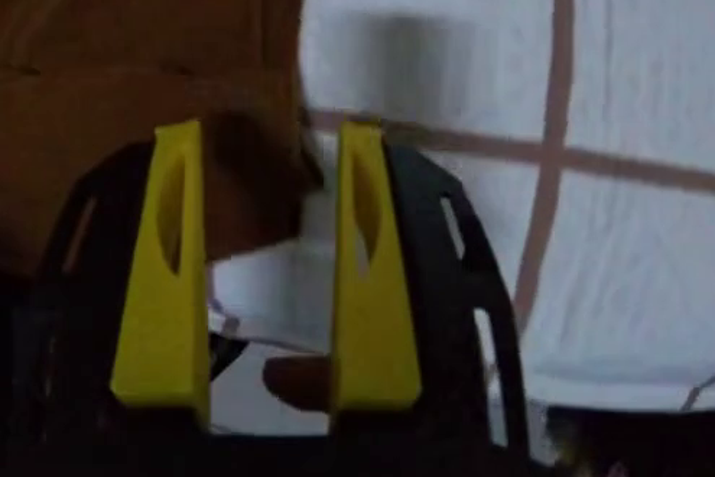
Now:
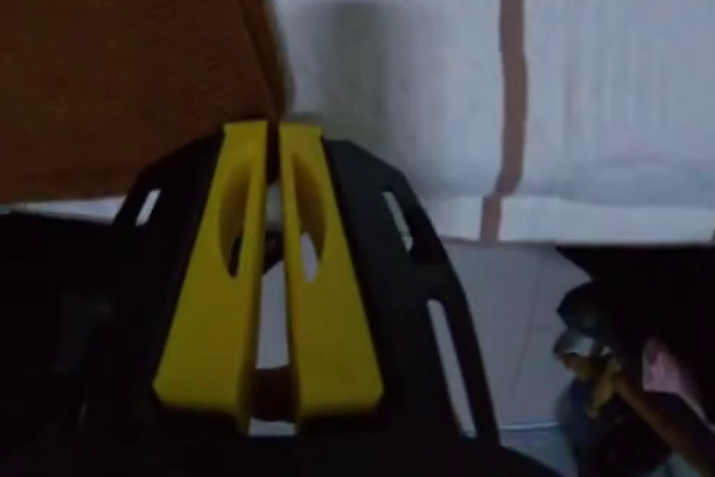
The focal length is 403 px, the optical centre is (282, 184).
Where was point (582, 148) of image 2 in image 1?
[571, 352]
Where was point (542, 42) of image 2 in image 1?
[558, 265]
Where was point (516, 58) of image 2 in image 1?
[531, 277]
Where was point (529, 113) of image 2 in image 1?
[531, 322]
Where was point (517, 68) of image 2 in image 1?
[530, 285]
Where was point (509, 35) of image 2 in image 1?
[529, 256]
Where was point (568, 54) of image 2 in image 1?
[579, 277]
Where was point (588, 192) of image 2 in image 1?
[571, 379]
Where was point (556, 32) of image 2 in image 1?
[574, 257]
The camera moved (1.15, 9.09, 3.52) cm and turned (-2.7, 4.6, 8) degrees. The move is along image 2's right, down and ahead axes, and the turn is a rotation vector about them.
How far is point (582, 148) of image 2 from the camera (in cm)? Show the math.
Match in image 1: (571, 352)
Lens distortion: too large to triangulate
Depth ≈ 18.9 cm
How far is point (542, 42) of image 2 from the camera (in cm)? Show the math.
Match in image 1: (558, 265)
Lens distortion: too large to triangulate
Depth ≈ 18.1 cm
